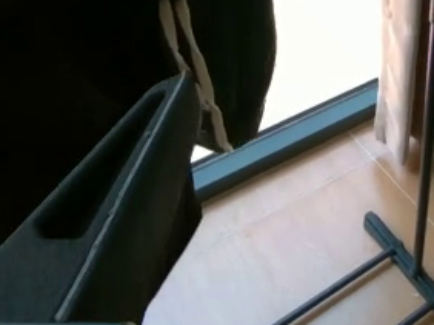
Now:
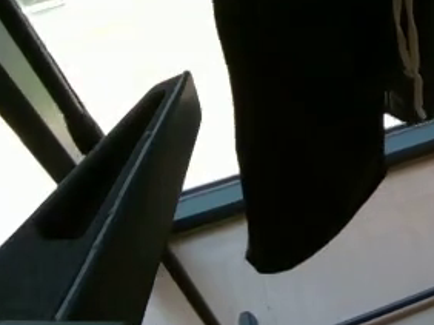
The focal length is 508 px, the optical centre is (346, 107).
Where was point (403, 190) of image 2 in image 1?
[248, 211]
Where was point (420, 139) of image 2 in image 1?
[259, 155]
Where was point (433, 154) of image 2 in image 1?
[274, 169]
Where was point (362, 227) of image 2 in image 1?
[207, 262]
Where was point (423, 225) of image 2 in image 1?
[273, 247]
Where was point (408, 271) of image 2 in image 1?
[262, 300]
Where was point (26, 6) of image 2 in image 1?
out of view
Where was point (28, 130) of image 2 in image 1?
out of view
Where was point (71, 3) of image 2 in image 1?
out of view
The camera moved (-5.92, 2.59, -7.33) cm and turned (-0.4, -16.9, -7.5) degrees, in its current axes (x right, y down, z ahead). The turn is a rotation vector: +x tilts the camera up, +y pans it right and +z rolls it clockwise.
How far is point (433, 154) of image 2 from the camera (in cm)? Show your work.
Match in image 1: (274, 169)
Lens distortion: small
Corrected for the turn = (274, 169) rotated by (0.4, 16.9, 7.5) degrees = (417, 165)
Disparity in x = 417 - 433 = -16 px
Pixels from centre = 417 - 346 = 71 px
Depth = (focal length · move right - pixels from centre · move ahead) / disparity = (508 · (-5.92) - 71 · (-7.33)) / (-16) = (-3007.36 - (-520.43)) / (-16) = -2486.93 / (-16) = 155.4 cm
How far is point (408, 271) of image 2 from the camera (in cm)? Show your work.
Match in image 1: (262, 300)
Lens distortion: small
Corrected for the turn = (262, 300) rotated by (0.4, 16.9, 7.5) degrees = (389, 291)
Disparity in y = 291 - 271 = 20 px
Pixels from centre = 291 - 107 = 184 px
Depth = (focal length · move down - pixels from centre · move ahead) / disparity = (508 · 2.59 - 184 · (-7.33)) / 20 = (1315.72 - (-1348.72)) / 20 = 2664.44 / 20 = 133.2 cm
